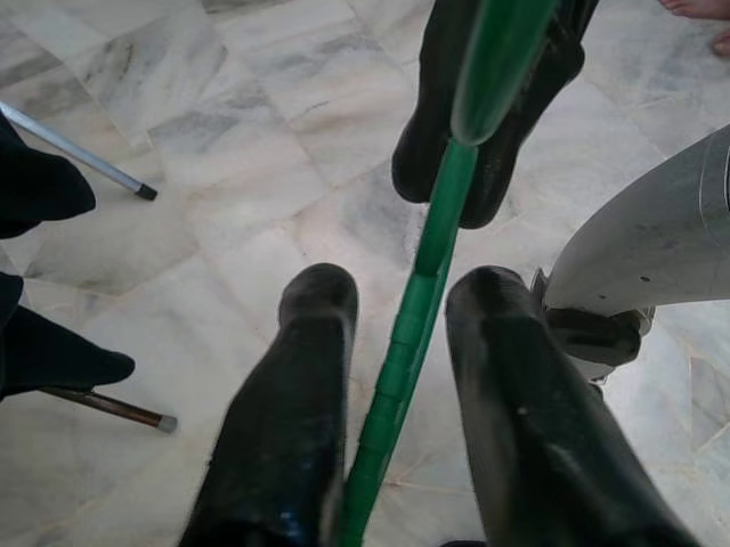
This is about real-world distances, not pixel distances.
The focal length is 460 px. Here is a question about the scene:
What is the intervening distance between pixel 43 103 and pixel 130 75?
0.200 m

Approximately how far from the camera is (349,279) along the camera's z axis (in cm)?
10.0

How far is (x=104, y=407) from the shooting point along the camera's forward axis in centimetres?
67.6

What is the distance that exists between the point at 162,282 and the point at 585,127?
2.890 ft

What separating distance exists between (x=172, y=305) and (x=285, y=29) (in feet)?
2.260

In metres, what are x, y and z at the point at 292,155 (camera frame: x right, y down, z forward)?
(-0.149, -0.245, 0.920)

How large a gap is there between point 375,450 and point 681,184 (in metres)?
0.228

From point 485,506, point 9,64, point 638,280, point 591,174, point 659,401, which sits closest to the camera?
point 485,506

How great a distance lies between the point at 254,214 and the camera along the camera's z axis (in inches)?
34.41

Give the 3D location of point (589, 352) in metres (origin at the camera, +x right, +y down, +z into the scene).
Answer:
(0.155, 0.053, 0.315)

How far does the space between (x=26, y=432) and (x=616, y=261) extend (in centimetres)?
92.2

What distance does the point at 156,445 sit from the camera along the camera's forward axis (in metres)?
0.727

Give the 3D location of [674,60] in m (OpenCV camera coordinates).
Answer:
(0.669, -0.468, 0.979)

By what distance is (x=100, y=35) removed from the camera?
3.548 ft

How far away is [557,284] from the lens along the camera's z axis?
32.5 cm

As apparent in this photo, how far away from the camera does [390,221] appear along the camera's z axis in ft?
2.802

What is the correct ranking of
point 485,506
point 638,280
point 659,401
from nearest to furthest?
point 485,506 < point 638,280 < point 659,401

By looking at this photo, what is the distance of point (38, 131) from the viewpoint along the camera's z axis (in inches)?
30.00

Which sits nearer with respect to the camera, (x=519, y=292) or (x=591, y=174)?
(x=519, y=292)

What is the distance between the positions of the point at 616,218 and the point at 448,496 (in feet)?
1.740

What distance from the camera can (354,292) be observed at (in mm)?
96

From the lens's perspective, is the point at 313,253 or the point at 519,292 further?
the point at 313,253
